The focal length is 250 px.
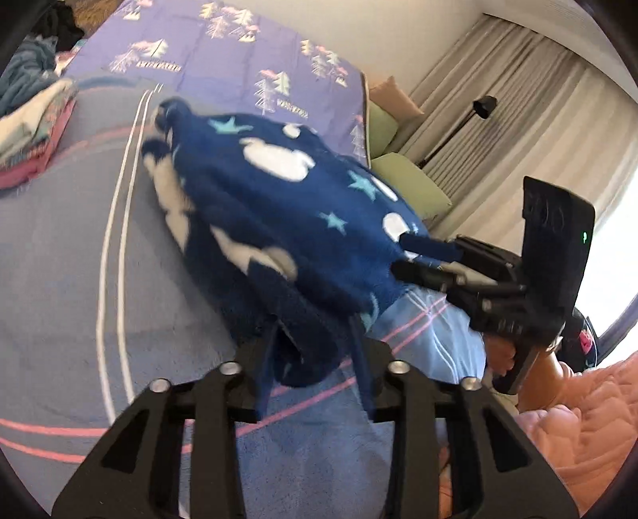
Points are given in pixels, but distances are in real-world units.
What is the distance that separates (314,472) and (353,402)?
5.0 cm

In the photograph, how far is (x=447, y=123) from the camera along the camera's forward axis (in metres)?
1.276

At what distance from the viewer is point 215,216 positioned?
119 mm

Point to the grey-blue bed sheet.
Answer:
(60, 280)

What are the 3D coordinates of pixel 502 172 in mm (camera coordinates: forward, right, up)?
(1032, 1053, 497)

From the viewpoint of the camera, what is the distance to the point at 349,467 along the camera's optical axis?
0.314ft

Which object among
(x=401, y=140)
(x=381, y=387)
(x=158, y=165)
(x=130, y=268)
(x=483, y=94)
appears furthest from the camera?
(x=401, y=140)

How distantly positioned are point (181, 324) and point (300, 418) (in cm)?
7.6

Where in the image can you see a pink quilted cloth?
(578, 431)

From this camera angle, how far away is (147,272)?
11.3cm

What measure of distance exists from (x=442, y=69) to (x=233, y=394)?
2123 millimetres

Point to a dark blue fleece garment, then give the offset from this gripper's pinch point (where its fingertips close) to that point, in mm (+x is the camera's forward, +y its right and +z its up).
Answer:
(287,208), offset (18, -17, 67)

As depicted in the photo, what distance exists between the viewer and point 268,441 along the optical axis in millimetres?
90

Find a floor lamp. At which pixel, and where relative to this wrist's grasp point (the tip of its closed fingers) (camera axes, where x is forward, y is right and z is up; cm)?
(485, 106), offset (77.3, 92.2, 87.6)

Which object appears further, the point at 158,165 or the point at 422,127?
the point at 422,127

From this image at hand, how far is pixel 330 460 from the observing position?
9.5 cm

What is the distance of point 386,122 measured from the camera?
53.86 inches

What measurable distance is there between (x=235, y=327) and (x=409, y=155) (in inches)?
67.87

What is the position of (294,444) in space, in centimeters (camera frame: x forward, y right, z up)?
(9.5, -1.1, -8.9)

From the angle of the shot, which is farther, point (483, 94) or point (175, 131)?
point (483, 94)

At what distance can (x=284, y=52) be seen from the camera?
2.798ft
